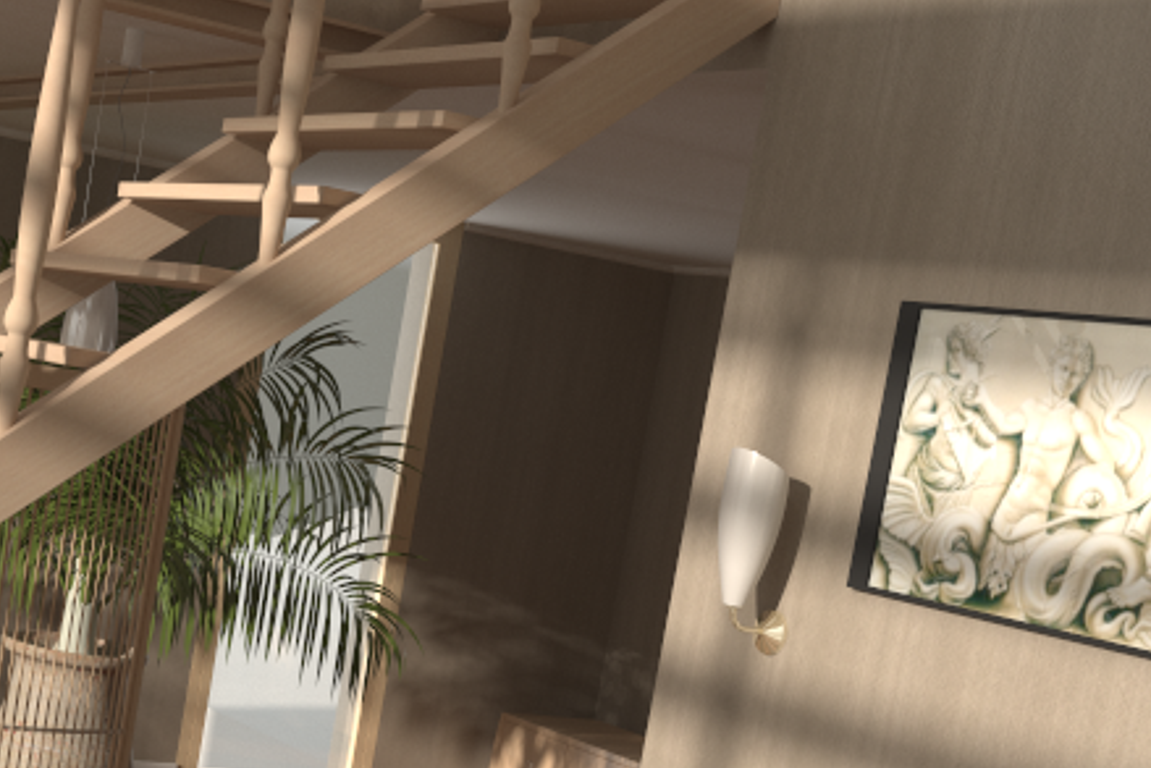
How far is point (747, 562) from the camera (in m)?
4.015
